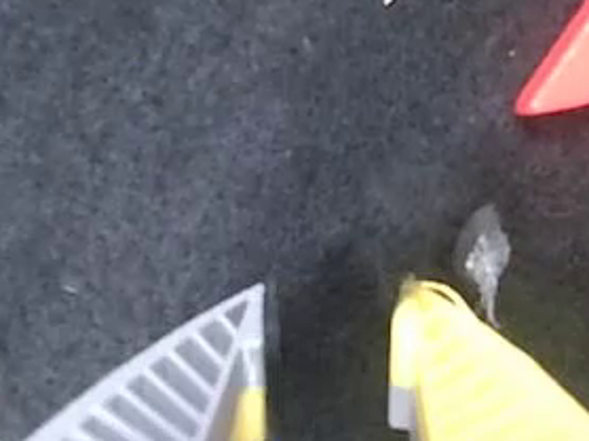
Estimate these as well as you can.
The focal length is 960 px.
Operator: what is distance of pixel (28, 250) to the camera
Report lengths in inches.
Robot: The camera is 5.3 inches from pixel (28, 250).
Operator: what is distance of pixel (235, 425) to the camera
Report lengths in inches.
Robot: The camera is 4.5 inches from pixel (235, 425).
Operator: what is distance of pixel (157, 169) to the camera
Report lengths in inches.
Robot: The camera is 5.2 inches from pixel (157, 169).
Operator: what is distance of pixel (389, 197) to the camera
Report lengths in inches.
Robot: The camera is 5.2 inches from pixel (389, 197).
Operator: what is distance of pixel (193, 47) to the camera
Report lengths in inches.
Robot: The camera is 5.1 inches from pixel (193, 47).
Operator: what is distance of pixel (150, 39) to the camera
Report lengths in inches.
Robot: The camera is 5.1 inches from pixel (150, 39).
